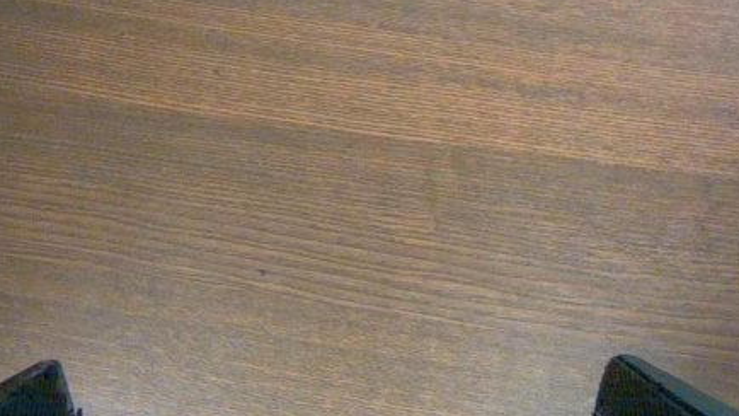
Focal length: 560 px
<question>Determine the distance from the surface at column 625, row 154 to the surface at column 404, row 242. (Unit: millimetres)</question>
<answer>I get 142 millimetres.</answer>
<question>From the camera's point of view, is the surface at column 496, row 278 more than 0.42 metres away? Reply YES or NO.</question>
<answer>NO</answer>
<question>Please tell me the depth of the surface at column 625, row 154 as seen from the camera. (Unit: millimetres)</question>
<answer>Maybe 336 millimetres.</answer>
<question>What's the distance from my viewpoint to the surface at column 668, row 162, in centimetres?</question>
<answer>Roughly 33.5 centimetres.</answer>
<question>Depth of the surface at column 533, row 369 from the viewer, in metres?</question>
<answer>Approximately 0.331 metres.</answer>
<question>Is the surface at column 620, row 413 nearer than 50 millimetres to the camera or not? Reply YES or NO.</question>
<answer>NO</answer>
